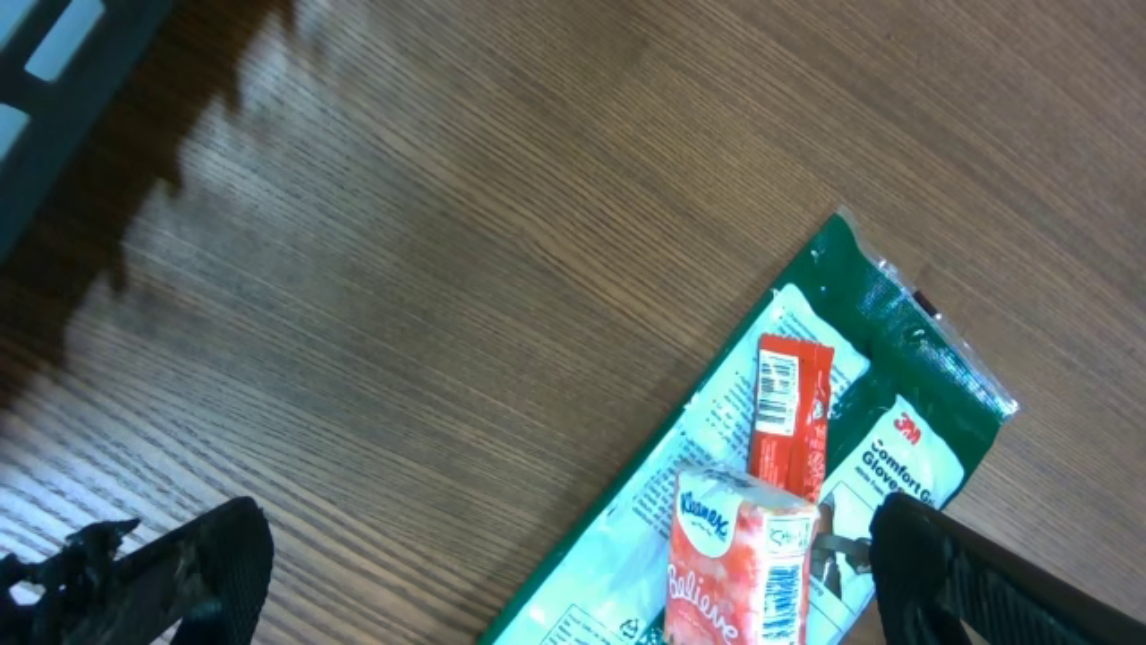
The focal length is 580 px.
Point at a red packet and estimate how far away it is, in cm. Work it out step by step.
Location: (794, 384)
Opposite edges: (755, 415), (826, 422)
Size in the image = sqrt((826 - 755)^2 + (422 - 415)^2) = 71 px
Real size ≈ 2.9 cm
Depth = focal length * real size / size in the image = 580 * 2.9 / 71 = 23.7 cm
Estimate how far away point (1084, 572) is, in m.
0.297
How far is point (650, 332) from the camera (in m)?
0.245
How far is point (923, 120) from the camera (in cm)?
27.2
